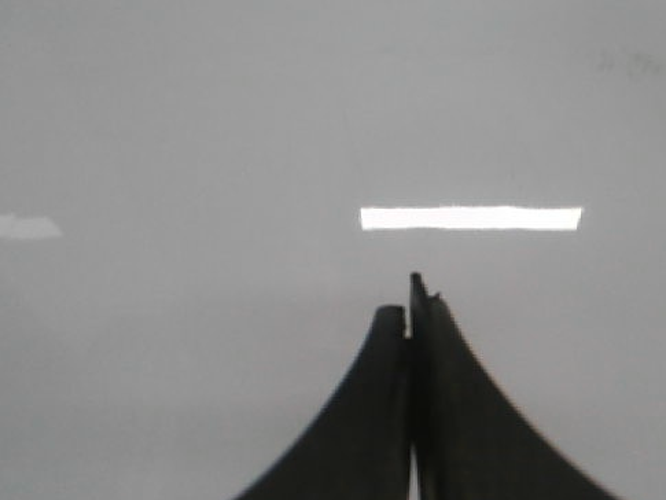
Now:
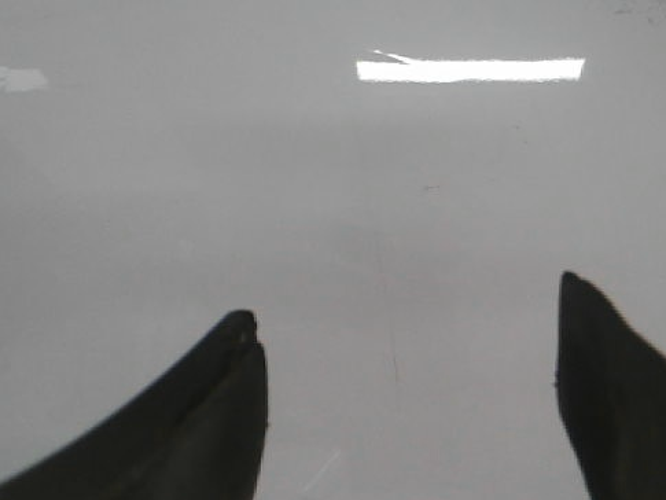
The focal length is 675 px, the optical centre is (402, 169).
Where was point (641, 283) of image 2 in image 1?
[639, 322]
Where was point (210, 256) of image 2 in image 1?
[215, 293]
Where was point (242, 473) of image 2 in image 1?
on the gripper
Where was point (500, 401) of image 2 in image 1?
hidden
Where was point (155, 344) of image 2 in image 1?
[154, 384]
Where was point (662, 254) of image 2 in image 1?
[657, 293]
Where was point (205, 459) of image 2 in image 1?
on the gripper
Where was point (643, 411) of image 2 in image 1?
on the gripper
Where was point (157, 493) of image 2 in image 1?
on the gripper
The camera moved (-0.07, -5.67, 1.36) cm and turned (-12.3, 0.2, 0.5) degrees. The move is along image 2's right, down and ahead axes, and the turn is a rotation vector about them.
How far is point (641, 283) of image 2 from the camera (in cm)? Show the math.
Same point in image 1: (639, 322)
Lens distortion: small
Without the rotation = (639, 322) rotated by (12.3, -0.2, -0.5) degrees = (631, 172)
Parallax in y = 172 − 283 = -111 px
Pixels from centre = 172 − 169 = 3 px
Depth = (focal length × move down − pixels from centre × move ahead) / parallax = (675 × (-5.67) − 3 × 1.36) / (-111) = (-3827.25 − 4.08) / (-111) = -3831.33 / (-111) = 34.5 cm
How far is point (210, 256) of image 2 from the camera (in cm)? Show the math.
Same point in image 1: (215, 293)
Lens distortion: small
Without the rotation = (215, 293) rotated by (12.3, -0.2, -0.5) degrees = (216, 148)
Parallax in y = 148 − 256 = -108 px
Pixels from centre = 148 − 169 = -21 px
Depth = (focal length × move down − pixels from centre × move ahead) / parallax = (675 × (-5.67) − (-21) × 1.36) / (-108) = (-3827.25 − (-28.56)) / (-108) = -3798.69 / (-108) = 35.2 cm
